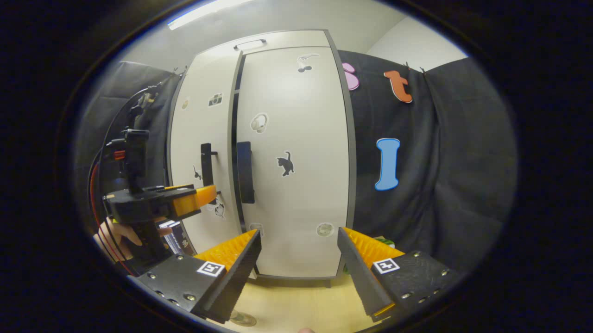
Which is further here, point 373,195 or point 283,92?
point 373,195

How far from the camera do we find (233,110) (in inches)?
11.97

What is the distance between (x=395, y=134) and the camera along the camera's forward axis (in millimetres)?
618

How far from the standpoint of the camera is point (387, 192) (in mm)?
658

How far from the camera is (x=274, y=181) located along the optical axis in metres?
0.311

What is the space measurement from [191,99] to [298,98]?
0.306m

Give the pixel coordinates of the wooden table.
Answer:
(296, 300)

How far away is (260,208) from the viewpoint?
1.049 feet

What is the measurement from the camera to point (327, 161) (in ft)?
0.980

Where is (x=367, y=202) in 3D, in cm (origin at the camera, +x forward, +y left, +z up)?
(67.8, -36.0, -18.9)

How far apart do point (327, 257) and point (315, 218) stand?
148mm

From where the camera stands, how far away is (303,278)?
343 millimetres

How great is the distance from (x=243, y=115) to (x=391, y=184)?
73.9 centimetres

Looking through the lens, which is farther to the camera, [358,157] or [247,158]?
[358,157]

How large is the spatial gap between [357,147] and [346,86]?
423mm

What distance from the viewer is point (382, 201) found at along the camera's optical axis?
66.7 cm

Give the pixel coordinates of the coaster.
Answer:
[243,317]

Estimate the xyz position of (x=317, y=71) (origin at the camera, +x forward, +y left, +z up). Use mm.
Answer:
(281, -49, 269)
